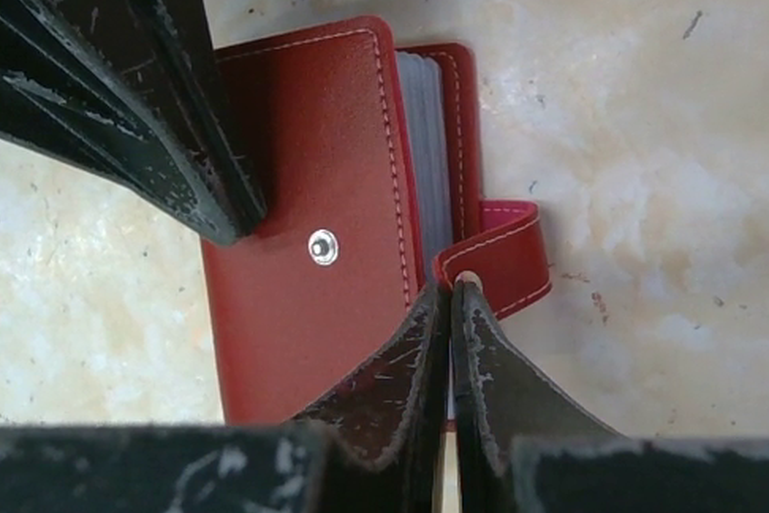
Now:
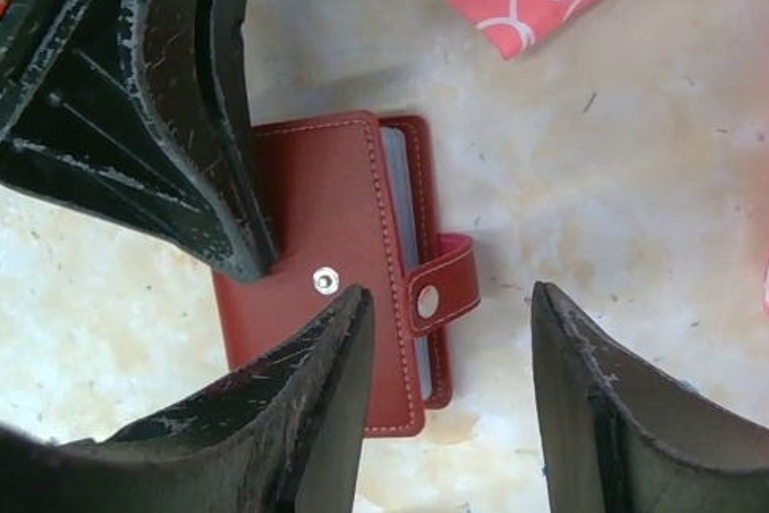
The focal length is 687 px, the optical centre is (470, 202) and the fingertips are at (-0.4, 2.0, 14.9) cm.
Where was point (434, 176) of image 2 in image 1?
[478, 125]
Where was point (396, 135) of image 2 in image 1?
[427, 65]
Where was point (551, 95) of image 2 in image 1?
[639, 15]
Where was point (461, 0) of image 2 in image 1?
out of view
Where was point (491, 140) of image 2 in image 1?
[554, 76]
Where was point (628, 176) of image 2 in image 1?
[746, 129]
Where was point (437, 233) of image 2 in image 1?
[479, 200]
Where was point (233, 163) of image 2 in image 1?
[178, 71]
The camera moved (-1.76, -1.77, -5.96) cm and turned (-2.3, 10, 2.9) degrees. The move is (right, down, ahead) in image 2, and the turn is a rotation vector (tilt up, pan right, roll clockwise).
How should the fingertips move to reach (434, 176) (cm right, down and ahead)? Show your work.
Same point in image 1: (478, 125)
Lens distortion: small
Corrected for the turn = (478, 125) rotated by (2.3, -10, -2.9) degrees = (352, 98)
Disparity in x = 352 − 434 = -82 px
Pixels from centre = 352 − 470 = -118 px
Depth = (focal length × move right − pixels from centre × move ahead) / disparity = (687 × (-1.76) − (-118) × (-5.96)) / (-82) = (-1209.12 − 703.28) / (-82) = -1912.4 / (-82) = 23.3 cm
Right of the camera = (x − centre x) × depth / focal length = (434 − 470) × 23.3 / 687 = -1.2 cm
Down from the camera = (y − centre y) × depth / focal length = (176 − 202) × 23.3 / 687 = -0.9 cm
From the fingertips = (right, down, depth) − fingertips = (-1.2, -0.9, 23.3) − (-0.4, 2.0, 14.9) = (-0.8, -2.9, 8.4) cm
Between the fingers? no
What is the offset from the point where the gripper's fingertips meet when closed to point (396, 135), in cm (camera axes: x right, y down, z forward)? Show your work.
Same point in image 1: (427, 65)
Lens distortion: small
Corrected for the turn = (427, 65) rotated by (2.3, -10, -2.9) degrees = (295, 37)
Disparity in x = 295 − 396 = -101 px
Pixels from centre = 295 − 470 = -175 px
Depth = (focal length × move right − pixels from centre × move ahead) / disparity = (687 × (-1.76) − (-175) × (-5.96)) / (-101) = (-1209.12 − 1043) / (-101) = -2252.12 / (-101) = 22.3 cm
Right of the camera = (x − centre x) × depth / focal length = (396 − 470) × 22.3 / 687 = -2.4 cm
Down from the camera = (y − centre y) × depth / focal length = (135 − 202) × 22.3 / 687 = -2.2 cm
From the fingertips = (right, down, depth) − fingertips = (-2.4, -2.2, 22.3) − (-0.4, 2.0, 14.9) = (-2.0, -4.2, 7.4) cm
Between the fingers? no
